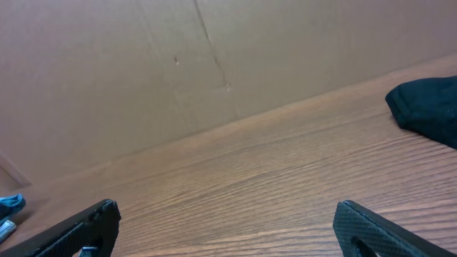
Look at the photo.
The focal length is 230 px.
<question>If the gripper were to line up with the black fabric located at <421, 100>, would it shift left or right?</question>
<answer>right</answer>
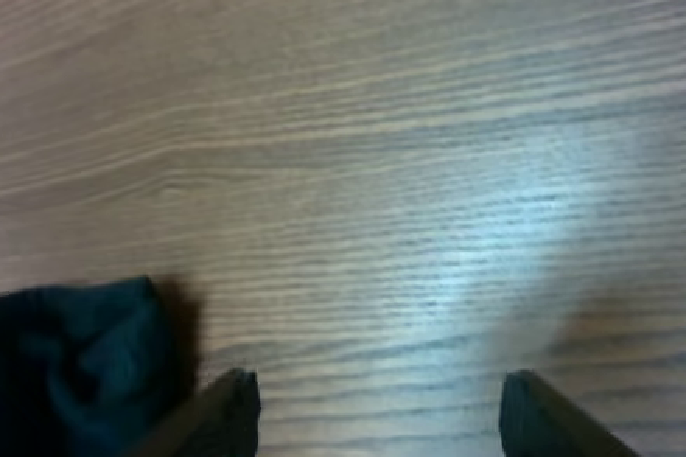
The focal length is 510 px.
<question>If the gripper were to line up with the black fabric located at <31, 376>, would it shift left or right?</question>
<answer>left</answer>
